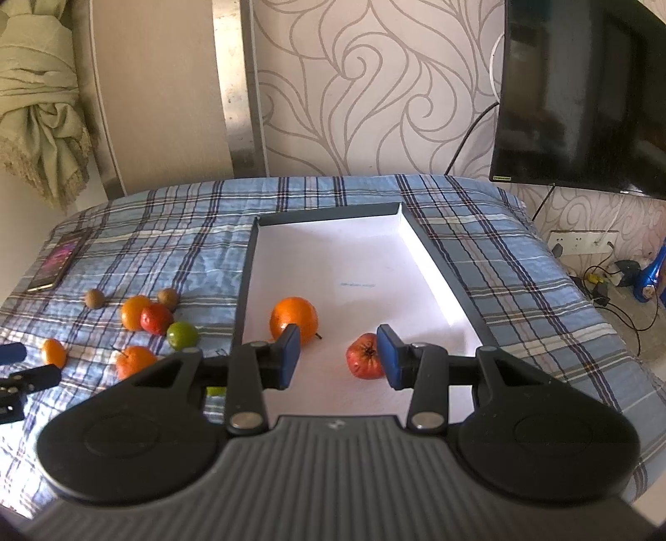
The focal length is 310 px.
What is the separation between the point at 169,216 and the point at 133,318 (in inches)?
9.16

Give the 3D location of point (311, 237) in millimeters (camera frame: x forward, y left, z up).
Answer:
(356, 30, 21)

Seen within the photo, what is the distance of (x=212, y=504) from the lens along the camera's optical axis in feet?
0.11

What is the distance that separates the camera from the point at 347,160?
615mm

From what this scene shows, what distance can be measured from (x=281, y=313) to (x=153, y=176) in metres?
0.53

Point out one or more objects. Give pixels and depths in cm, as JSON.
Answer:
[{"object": "box", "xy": [441, 266], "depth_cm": 27.0}, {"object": "red fruit", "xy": [364, 362], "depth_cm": 19.2}]

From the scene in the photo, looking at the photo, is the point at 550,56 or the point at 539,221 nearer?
the point at 550,56

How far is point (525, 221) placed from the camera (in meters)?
0.46

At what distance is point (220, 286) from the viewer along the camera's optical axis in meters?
0.31

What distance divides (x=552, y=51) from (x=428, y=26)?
247 millimetres

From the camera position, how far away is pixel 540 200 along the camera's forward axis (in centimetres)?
65.9

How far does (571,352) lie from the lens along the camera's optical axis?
208 mm

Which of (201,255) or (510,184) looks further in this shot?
(510,184)

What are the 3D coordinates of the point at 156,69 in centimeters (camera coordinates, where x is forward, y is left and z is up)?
(43.1, 34.2, 35.2)

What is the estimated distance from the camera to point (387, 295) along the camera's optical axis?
11.24 inches

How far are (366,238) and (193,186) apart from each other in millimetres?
306

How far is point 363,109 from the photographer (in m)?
0.55

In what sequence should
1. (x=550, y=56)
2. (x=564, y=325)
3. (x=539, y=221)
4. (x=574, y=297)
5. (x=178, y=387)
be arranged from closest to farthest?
1. (x=178, y=387)
2. (x=564, y=325)
3. (x=574, y=297)
4. (x=550, y=56)
5. (x=539, y=221)
